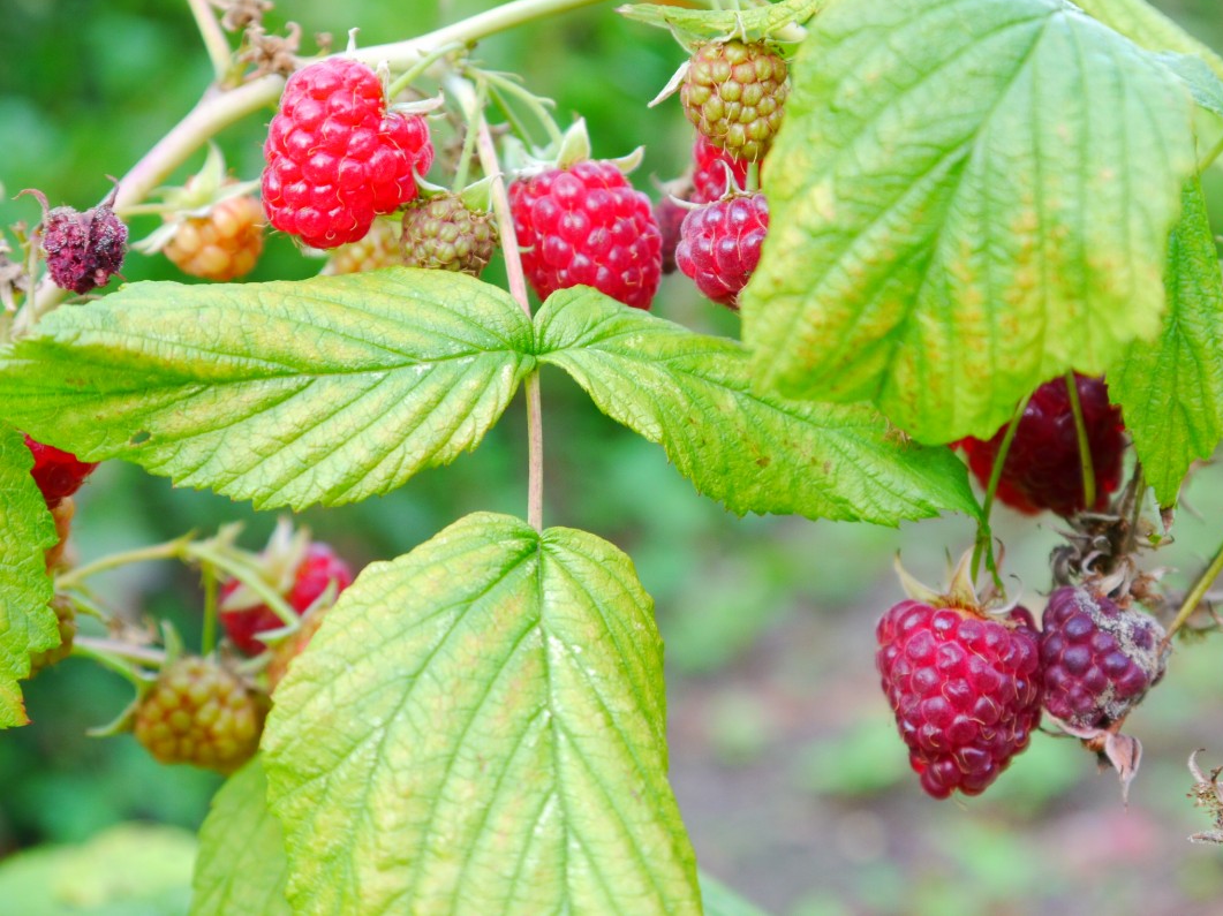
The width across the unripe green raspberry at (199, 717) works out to 0.014 meters.
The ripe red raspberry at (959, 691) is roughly 0.018 meters across.
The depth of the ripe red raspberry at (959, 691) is 0.233 meters.
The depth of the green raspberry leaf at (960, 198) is 0.195 meters.
